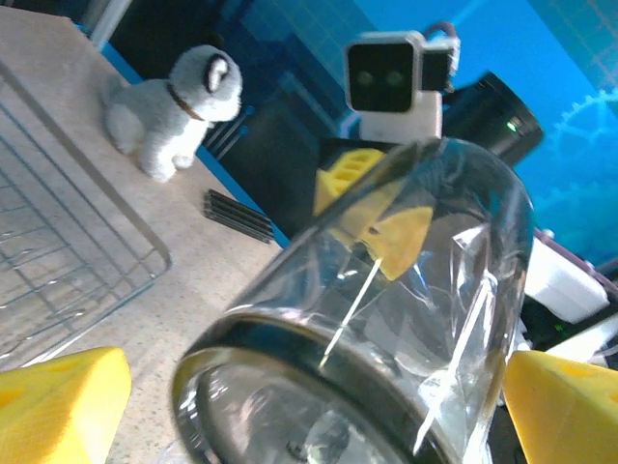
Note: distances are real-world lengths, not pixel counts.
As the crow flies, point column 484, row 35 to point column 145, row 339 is 682 mm.
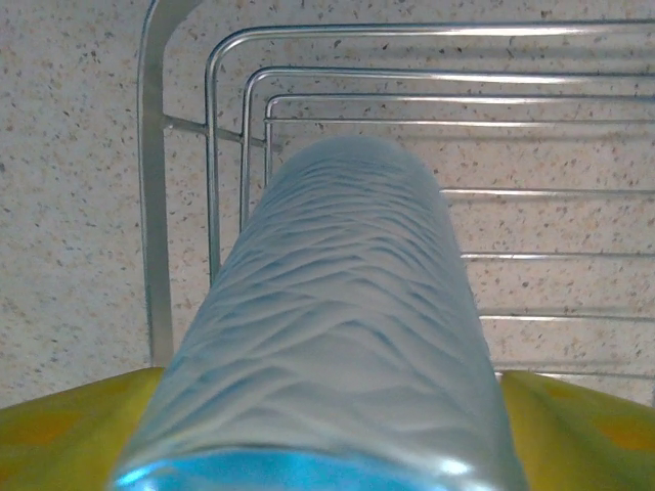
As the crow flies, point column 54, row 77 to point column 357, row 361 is 222 mm.
